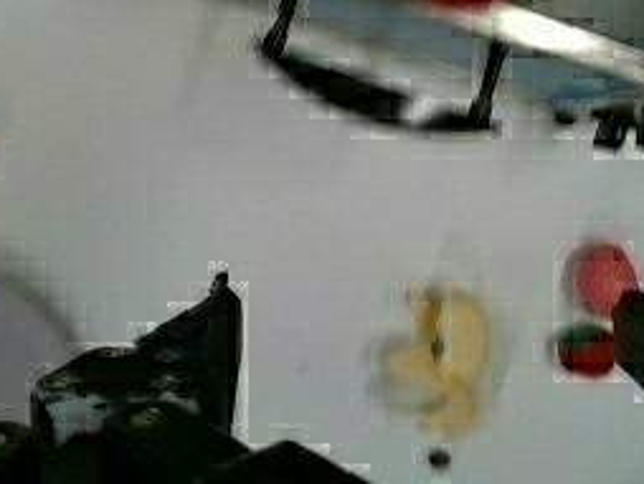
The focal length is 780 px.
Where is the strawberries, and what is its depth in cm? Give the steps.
Position in the image: (597, 305)
Endpoints: (580, 297), (625, 256)
Span in pixels = √((625 - 580)² + (297 - 256)²) = 61 px
Physical span ≈ 4.4 cm
Distance = focal length × physical span / span in pixels = 780 × 4.4 / 61 = 56.3 cm
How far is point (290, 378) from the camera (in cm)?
55.5
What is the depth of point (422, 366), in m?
0.561
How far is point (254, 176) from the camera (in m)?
0.569
